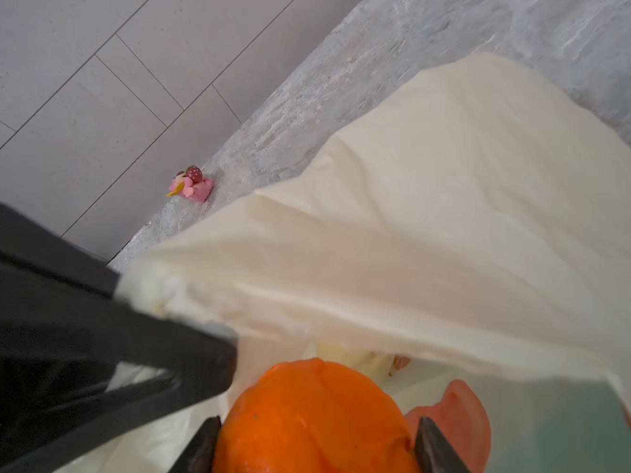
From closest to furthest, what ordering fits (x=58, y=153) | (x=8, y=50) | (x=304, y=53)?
(x=8, y=50) < (x=58, y=153) < (x=304, y=53)

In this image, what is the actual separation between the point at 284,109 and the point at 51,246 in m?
0.459

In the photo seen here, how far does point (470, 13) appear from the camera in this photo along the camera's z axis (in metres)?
0.426

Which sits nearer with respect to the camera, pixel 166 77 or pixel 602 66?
pixel 602 66

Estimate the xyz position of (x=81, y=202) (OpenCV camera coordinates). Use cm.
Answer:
(-37.0, -5.0, 52.1)

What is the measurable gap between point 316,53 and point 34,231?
530mm

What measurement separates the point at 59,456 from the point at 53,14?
0.507 meters

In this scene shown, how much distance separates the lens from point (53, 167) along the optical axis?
1.579 ft

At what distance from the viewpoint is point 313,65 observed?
20.88 inches

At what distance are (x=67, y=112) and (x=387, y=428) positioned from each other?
564 mm

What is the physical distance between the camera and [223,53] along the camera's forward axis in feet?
1.771

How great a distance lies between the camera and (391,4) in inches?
19.98

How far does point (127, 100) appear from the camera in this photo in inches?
19.49

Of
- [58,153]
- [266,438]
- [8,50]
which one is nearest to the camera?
[266,438]

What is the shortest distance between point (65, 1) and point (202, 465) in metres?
0.536

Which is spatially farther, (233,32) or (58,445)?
(233,32)

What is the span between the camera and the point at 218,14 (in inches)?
20.05

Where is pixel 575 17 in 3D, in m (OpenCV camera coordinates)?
(0.284, -0.223, 0.352)

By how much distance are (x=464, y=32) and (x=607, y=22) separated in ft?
0.471

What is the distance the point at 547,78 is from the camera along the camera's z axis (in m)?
0.336

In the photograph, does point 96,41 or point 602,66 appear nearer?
point 602,66

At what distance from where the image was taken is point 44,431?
90 millimetres

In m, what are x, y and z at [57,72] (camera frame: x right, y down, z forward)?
(-0.333, -0.199, 0.435)
